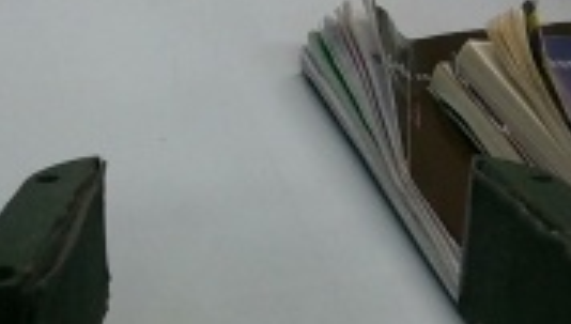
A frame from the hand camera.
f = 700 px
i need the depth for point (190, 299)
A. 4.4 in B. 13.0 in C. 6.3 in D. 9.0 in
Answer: C.
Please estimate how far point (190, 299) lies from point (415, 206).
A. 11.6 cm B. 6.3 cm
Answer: B.
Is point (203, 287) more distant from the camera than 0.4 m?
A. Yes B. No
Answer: B.
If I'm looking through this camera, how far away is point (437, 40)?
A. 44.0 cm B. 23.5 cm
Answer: B.
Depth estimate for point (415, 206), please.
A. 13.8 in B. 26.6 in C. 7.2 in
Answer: C.
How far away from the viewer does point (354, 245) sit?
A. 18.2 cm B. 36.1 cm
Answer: A.
